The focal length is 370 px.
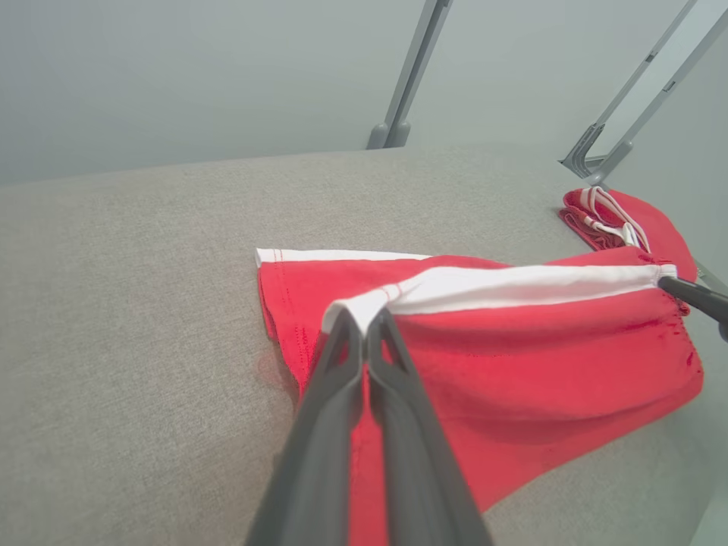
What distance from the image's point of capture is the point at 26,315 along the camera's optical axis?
8.33 inches

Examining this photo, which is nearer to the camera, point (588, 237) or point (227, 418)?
point (227, 418)

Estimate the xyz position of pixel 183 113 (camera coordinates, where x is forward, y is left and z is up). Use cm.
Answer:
(51.9, 25.4, 22.5)

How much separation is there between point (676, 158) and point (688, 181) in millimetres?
87

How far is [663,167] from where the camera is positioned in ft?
4.028

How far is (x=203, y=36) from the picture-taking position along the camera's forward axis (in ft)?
1.501

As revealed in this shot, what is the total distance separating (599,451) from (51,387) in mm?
362

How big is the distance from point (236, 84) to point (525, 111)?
0.848 m

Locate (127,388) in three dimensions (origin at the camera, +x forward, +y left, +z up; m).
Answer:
(0.203, 0.128, -0.063)

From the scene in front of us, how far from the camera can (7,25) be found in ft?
1.128

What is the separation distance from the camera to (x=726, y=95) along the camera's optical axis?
103.9 centimetres

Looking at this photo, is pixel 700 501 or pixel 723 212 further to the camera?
pixel 723 212

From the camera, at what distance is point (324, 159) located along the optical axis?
413 mm

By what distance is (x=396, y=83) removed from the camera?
704mm

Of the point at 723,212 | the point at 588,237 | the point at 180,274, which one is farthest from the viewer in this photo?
the point at 723,212

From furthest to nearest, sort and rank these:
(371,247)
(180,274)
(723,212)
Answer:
(723,212) > (371,247) > (180,274)

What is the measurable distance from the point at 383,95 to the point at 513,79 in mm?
408

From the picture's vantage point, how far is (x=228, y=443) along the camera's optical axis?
7.94 inches

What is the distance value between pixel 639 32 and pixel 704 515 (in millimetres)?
1282

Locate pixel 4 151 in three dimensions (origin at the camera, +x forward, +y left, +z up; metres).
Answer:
(0.428, 0.427, 0.145)

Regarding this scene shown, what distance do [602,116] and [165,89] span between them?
1455 mm

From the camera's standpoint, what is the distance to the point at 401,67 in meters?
0.684

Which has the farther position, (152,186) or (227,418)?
(152,186)
